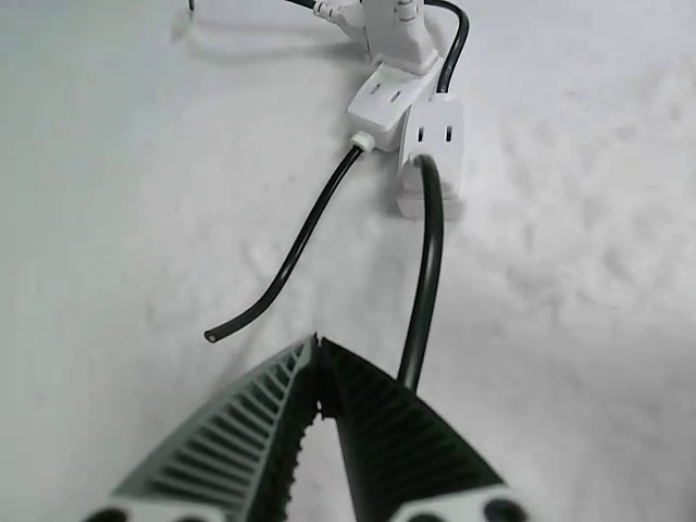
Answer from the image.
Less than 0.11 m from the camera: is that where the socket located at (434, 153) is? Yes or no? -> No.
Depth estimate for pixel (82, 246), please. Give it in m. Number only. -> 0.240
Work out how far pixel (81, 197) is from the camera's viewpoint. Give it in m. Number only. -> 0.254
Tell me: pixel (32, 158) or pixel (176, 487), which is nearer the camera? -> pixel (176, 487)
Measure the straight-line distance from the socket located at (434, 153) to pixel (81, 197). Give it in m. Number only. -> 0.181
